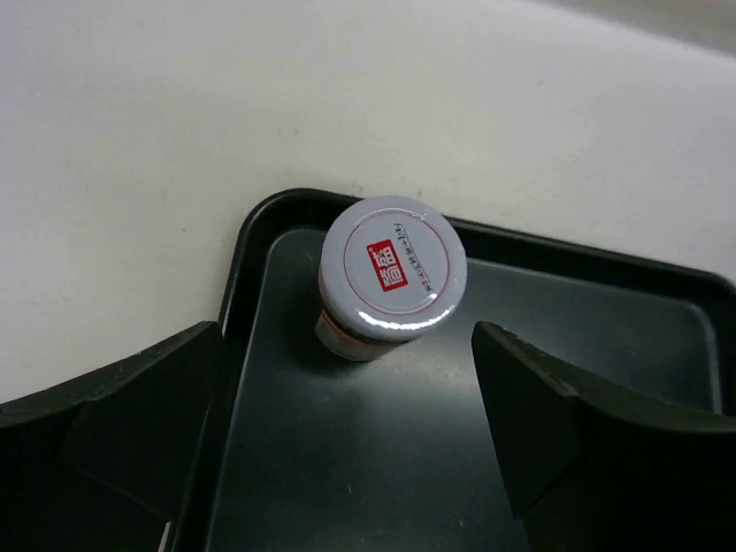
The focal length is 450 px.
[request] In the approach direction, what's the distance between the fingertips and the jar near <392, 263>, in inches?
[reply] 1.6 inches from the fingertips.
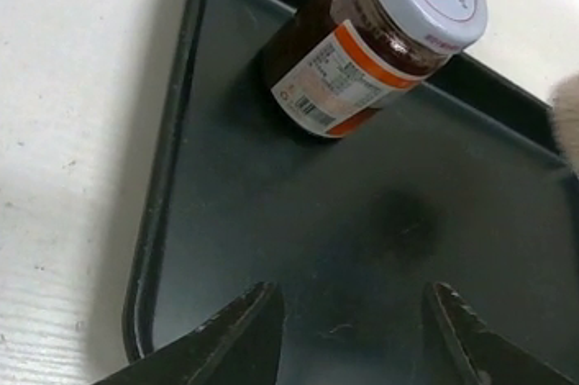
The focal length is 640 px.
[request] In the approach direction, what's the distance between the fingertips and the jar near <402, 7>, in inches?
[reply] 5.4 inches from the fingertips.
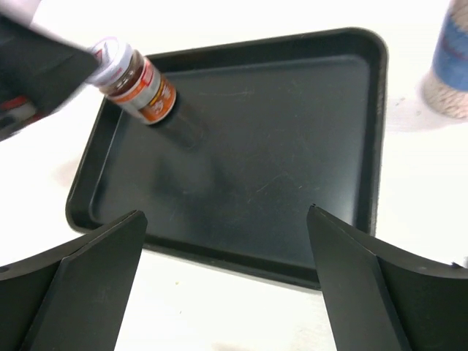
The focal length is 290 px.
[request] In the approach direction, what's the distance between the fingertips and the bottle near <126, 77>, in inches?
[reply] 7.3 inches from the fingertips.
